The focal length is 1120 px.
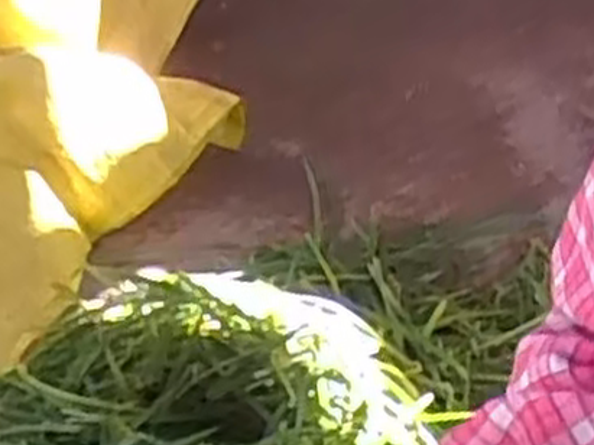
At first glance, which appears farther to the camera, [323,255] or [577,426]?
[323,255]

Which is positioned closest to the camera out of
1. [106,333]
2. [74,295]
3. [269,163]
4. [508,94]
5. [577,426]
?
[577,426]

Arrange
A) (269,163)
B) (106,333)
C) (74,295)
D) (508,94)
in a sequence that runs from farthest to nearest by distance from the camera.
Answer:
(508,94) > (269,163) > (74,295) > (106,333)

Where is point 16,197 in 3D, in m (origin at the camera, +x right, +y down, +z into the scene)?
(-0.265, -0.024, 1.069)

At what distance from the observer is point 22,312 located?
1023 mm

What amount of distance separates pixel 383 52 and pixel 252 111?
215 mm

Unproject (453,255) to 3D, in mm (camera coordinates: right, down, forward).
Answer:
(153, 32, 1095)

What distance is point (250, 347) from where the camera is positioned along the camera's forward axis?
2.847 ft

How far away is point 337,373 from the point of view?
85.6 cm

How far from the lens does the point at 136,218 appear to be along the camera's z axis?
1096mm

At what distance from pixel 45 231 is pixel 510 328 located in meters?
0.44

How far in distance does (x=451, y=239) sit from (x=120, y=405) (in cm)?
39.1

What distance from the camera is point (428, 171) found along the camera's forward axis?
117.9 centimetres

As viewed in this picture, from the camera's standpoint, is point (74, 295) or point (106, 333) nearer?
point (106, 333)

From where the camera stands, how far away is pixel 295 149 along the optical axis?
119.0 cm

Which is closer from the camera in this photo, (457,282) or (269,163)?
(457,282)

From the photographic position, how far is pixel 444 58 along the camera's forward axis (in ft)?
4.31

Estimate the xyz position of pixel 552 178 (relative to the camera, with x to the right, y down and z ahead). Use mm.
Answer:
(272, -47, 1186)

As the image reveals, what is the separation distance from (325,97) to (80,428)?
51.0 centimetres

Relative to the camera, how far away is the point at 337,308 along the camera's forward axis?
904mm

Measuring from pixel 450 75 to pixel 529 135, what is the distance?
0.394ft

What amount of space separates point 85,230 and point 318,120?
0.938 ft

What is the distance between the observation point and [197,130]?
111.5 centimetres
